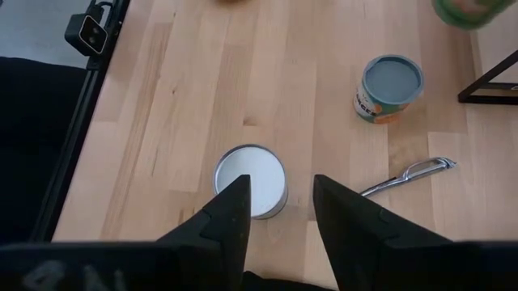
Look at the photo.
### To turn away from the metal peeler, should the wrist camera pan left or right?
left

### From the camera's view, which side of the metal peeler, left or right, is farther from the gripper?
right

